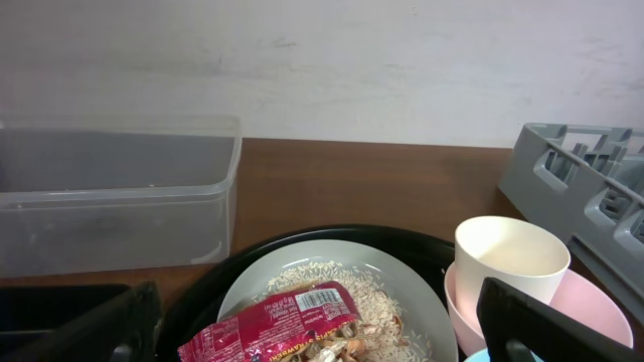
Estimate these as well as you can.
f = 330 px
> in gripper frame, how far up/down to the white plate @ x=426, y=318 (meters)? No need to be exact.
0.16 meters down
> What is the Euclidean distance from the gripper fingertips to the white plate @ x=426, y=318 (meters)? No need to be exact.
0.22 meters
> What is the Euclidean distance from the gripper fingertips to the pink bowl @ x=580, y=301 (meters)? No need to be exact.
0.27 meters
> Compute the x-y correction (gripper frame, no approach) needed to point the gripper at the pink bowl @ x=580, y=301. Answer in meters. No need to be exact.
0.21 meters right, then 0.13 meters down
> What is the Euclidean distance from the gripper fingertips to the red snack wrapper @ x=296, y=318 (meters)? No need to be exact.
0.14 meters
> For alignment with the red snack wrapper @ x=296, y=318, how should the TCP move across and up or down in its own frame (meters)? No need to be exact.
0.02 meters left, then 0.11 meters down
